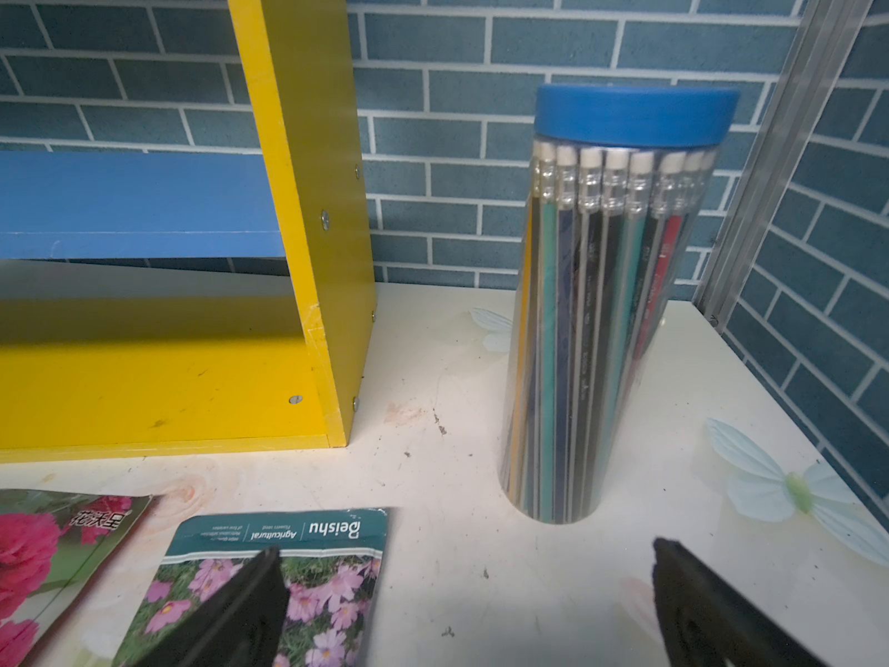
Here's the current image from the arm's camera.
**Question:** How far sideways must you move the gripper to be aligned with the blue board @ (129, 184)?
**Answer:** left: 0.225 metres

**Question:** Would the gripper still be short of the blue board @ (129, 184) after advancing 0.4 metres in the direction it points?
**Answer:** nope

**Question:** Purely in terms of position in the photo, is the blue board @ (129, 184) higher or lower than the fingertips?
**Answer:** higher

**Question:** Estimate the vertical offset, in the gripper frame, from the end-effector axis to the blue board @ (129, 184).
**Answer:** up: 0.066 metres

